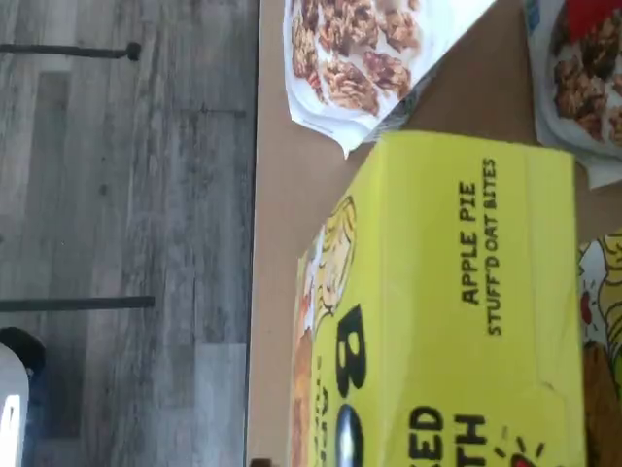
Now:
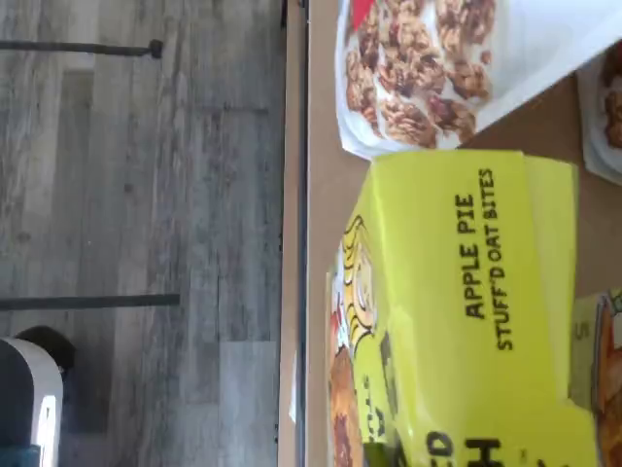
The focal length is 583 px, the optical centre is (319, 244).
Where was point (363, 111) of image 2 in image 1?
[308, 77]
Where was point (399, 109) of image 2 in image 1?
[340, 70]
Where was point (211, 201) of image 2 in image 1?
[187, 203]
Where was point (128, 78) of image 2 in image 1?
[105, 80]
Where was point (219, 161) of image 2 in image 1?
[196, 163]
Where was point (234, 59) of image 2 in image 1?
[212, 62]
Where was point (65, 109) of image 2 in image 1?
[40, 110]
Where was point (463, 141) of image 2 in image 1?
[401, 99]
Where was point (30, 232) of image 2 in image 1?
[3, 233]
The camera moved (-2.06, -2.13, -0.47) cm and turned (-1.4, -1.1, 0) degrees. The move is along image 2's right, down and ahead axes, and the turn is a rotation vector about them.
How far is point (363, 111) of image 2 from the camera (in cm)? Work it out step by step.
Same point in image 1: (308, 77)
Lens distortion: small
Corrected for the turn = (308, 77) rotated by (1.4, 1.1, 0) degrees = (319, 62)
Parallax in y = 62 − 111 = -49 px
Pixels from centre = 62 − 244 = -182 px
Depth = (focal length × move down − pixels from centre × move ahead) ÷ parallax = (583 × (-2.13) − (-182) × (-0.47)) ÷ (-49) = (-1241.79 − 85.54) ÷ (-49) = -1327.33 ÷ (-49) = 27.1 cm
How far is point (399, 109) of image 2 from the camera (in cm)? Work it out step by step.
Same point in image 1: (340, 70)
Lens distortion: small
Corrected for the turn = (340, 70) rotated by (1.4, 1.1, 0) degrees = (351, 54)
Parallax in y = 54 − 109 = -55 px
Pixels from centre = 54 − 244 = -190 px
Depth = (focal length × move down − pixels from centre × move ahead) ÷ parallax = (583 × (-2.13) − (-190) × (-0.47)) ÷ (-55) = (-1241.79 − 89.3) ÷ (-55) = -1331.09 ÷ (-55) = 24.2 cm
